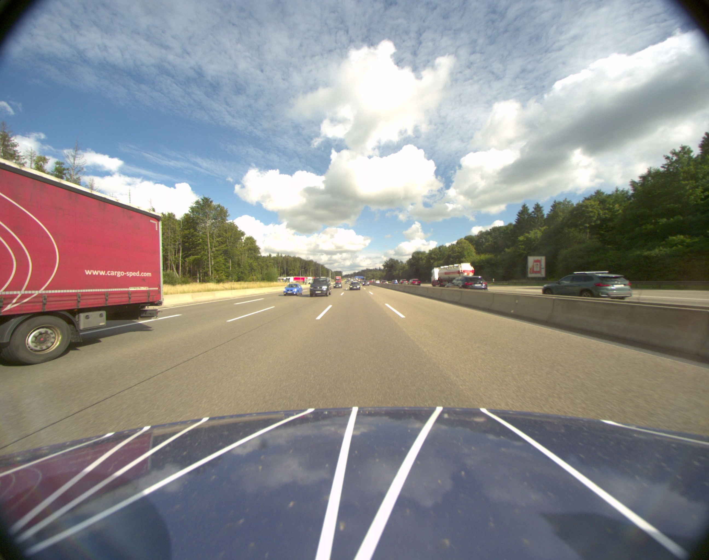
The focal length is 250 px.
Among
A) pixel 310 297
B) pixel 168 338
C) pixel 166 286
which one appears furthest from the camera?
pixel 310 297

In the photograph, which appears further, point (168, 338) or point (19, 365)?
point (168, 338)

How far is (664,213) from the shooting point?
35229 millimetres

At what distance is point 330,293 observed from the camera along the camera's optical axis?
94.4 ft

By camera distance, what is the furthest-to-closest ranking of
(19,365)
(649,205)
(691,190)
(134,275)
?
(649,205) > (691,190) > (134,275) > (19,365)

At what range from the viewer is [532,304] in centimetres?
893

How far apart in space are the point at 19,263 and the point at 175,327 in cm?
549

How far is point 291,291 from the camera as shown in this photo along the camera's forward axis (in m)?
28.7

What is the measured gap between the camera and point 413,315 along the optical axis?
11239mm

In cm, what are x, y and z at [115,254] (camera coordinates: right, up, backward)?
(-648, 77, -671)

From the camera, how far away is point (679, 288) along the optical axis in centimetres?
2303

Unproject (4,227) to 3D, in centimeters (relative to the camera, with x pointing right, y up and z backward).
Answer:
(-648, 101, -459)

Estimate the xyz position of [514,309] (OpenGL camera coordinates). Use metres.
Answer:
(6.29, -1.07, -9.91)

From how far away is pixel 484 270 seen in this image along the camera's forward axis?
220 feet

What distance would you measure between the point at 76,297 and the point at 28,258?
117cm

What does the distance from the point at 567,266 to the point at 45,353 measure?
54.6 meters

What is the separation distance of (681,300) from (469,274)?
23930 millimetres

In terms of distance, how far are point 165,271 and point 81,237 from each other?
106 inches

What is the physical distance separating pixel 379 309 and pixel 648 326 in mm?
9636

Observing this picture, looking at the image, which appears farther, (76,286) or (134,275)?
(134,275)

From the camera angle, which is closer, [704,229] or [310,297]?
[310,297]

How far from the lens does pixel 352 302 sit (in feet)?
62.4

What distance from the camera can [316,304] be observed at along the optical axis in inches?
709
